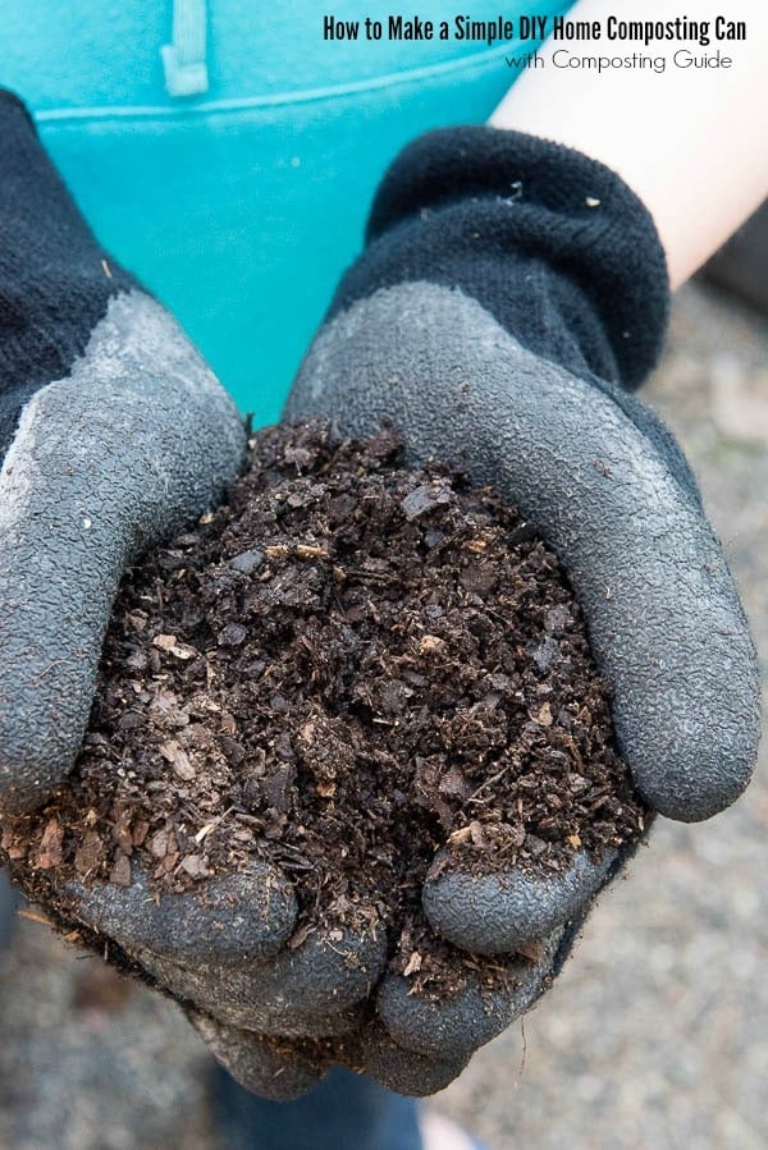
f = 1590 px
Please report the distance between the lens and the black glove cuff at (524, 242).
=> 0.43 m
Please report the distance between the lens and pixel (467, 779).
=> 0.36 m
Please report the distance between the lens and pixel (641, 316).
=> 0.45 m
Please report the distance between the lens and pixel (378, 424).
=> 0.41 m
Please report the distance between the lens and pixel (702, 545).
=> 0.38 m
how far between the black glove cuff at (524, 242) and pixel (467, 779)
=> 0.15 m
